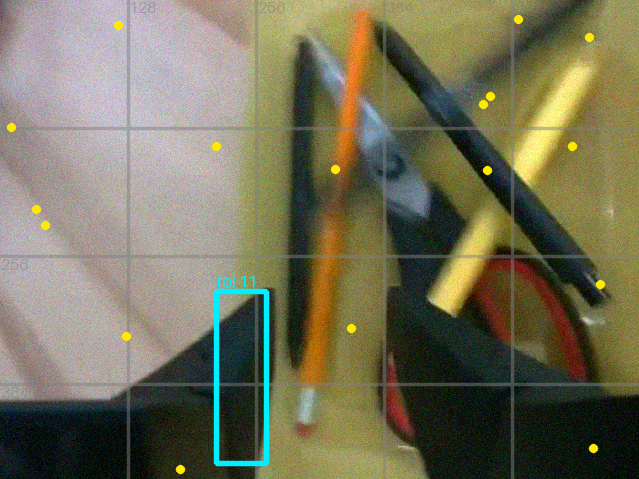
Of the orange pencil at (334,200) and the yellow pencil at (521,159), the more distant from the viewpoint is the orange pencil.
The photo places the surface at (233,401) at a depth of 0.063m.
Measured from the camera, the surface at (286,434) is 0.184m away.
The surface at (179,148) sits 0.226m from the camera.
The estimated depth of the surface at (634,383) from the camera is 0.150m.
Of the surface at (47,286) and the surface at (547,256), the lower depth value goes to the surface at (547,256).
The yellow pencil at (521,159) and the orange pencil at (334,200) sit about 0.076m from each other.
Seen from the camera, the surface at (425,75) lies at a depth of 0.178m.
